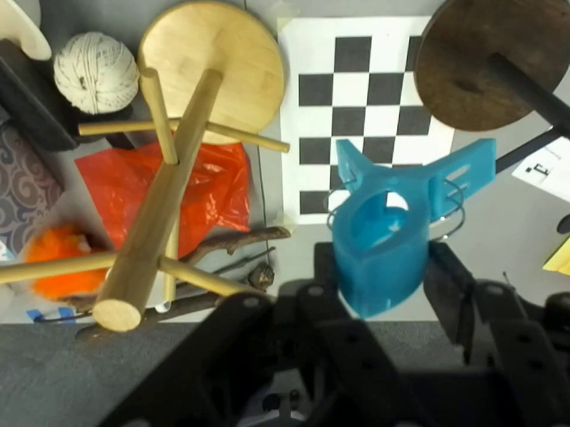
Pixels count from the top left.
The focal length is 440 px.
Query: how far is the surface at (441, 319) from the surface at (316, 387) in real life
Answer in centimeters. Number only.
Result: 5.7
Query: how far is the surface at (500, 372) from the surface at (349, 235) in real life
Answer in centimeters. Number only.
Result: 7.0
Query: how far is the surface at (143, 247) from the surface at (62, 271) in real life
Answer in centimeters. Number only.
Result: 4.3
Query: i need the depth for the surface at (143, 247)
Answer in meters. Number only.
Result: 0.237
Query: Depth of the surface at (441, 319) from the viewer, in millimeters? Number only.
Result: 145
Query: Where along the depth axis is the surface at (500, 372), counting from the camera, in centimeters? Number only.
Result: 8.8
